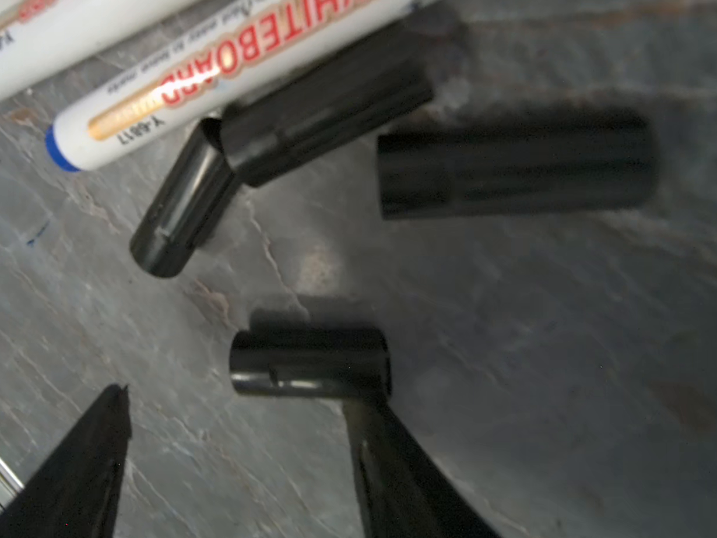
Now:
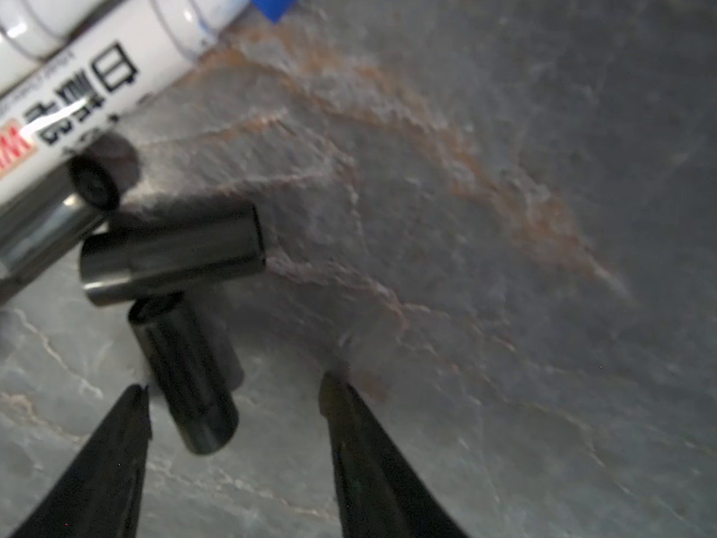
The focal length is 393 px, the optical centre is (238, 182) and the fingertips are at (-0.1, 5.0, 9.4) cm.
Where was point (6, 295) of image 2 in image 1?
[268, 174]
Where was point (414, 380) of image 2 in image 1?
out of view
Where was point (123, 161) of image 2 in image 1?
[443, 42]
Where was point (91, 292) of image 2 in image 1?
[380, 187]
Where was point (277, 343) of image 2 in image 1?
[564, 315]
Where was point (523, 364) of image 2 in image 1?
out of view
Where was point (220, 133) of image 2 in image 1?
[604, 15]
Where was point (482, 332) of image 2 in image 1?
out of view
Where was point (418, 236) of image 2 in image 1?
out of view
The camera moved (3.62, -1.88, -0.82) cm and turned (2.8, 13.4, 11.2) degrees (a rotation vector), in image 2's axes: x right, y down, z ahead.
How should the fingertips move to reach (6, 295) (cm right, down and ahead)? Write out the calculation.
In image 1: (268, 174)
Lens distortion: small
Corrected for the turn = (268, 174) rotated by (-2.8, -13.4, -11.2) degrees = (176, 197)
Parallax in x = 176 - 6 = 170 px
Pixels from centre = 176 - 238 = -62 px
Depth = (focal length × move right - pixels from centre × move ahead) / parallax = (393 × 3.62 - (-62) × (-0.82)) / 170 = (1422.66 - 50.84) / 170 = 1371.82 / 170 = 8.1 cm
Right of the camera = (x - centre x) × depth / focal length = (6 - 238) × 8.1 / 393 = -4.8 cm
Down from the camera = (y - centre y) × depth / focal length = (295 - 182) × 8.1 / 393 = 2.3 cm
From the fingertips = (right, down, depth) - fingertips = (-4.8, 2.3, 8.1) - (-0.1, 5.0, 9.4) = (-4.7, -2.7, -1.3) cm
Is that point where the fingertips would close? no
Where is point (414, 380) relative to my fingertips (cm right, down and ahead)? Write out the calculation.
In image 1: out of view, so can't triangulate
Estimated depth ≈ 9.2 cm
Right of the camera ≈ 4.1 cm
Down from the camera ≈ 4.3 cm
From the fingertips = (right, down, depth) - fingertips = (4.1, 4.3, 9.2) - (-0.1, 5.0, 9.4) = (4.2, -0.7, -0.2) cm
Is that point where the fingertips would close? maybe
